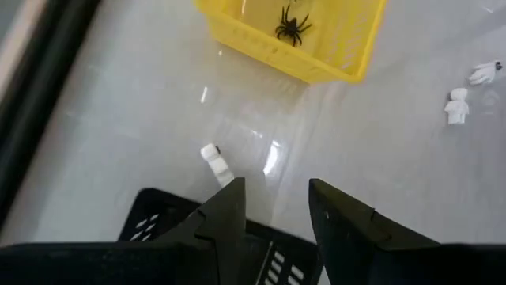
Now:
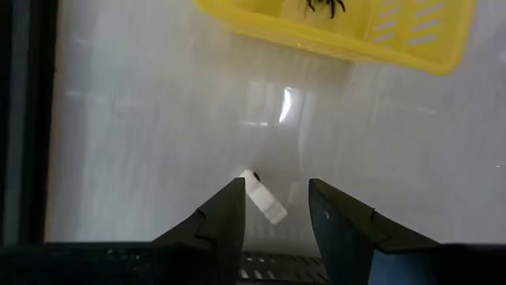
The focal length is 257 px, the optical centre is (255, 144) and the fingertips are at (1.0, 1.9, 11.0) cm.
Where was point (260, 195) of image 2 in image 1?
[217, 164]
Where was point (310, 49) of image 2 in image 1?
[274, 66]
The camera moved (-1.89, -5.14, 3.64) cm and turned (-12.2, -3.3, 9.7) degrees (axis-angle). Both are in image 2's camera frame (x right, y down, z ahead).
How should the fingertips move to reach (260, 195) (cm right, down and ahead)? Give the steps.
Match in image 1: (217, 164)
Lens distortion: small
With the camera's turn undone = (217, 164) rotated by (12.2, 3.3, -9.7) degrees = (231, 114)
Parallax in y = 114 - 195 = -81 px
Pixels from centre = 114 - 144 = -30 px
Depth = (focal length * move down - pixels from centre * move ahead) / parallax = (257 * (-5.14) - (-30) * 3.64) / (-81) = (-1320.98 - (-109.2)) / (-81) = -1211.78 / (-81) = 15.0 cm
Right of the camera = (x - centre x) * depth / focal length = (260 - 255) * 15.0 / 257 = 0.3 cm
Down from the camera = (y - centre y) * depth / focal length = (195 - 144) * 15.0 / 257 = 3.0 cm
Offset = (right, down, depth) - fingertips = (0.3, 3.0, 15.0) - (1.0, 1.9, 11.0) = (-0.7, 1.1, 4.0) cm
Between the fingers? no
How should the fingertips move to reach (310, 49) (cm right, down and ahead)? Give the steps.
Match in image 1: (274, 66)
Lens distortion: small
With the camera's turn undone = (274, 66) rotated by (12.2, 3.3, -9.7) degrees = (272, -3)
Parallax in y = -3 - 49 = -52 px
Pixels from centre = -3 - 144 = -147 px
Depth = (focal length * move down - pixels from centre * move ahead) / parallax = (257 * (-5.14) - (-147) * 3.64) / (-52) = (-1320.98 - (-535.08)) / (-52) = -785.9 / (-52) = 15.1 cm
Right of the camera = (x - centre x) * depth / focal length = (310 - 255) * 15.1 / 257 = 3.2 cm
Down from the camera = (y - centre y) * depth / focal length = (49 - 144) * 15.1 / 257 = -5.6 cm
Offset = (right, down, depth) - fingertips = (3.2, -5.6, 15.1) - (1.0, 1.9, 11.0) = (2.2, -7.5, 4.1) cm
Between the fingers? no
